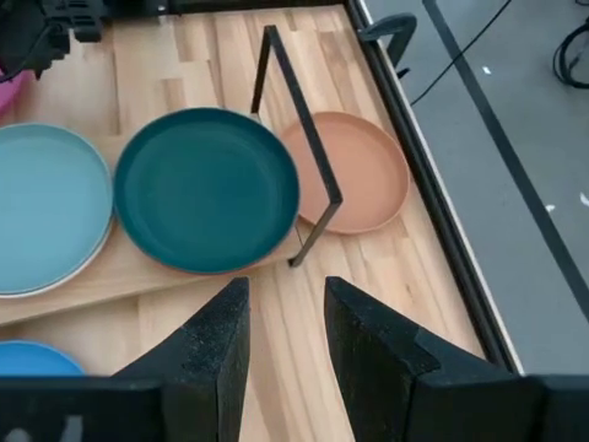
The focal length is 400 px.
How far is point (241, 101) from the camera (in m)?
0.585
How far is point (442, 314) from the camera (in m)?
0.485
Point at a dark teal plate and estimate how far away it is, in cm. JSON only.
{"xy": [207, 188], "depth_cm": 42.8}
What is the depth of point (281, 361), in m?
0.441
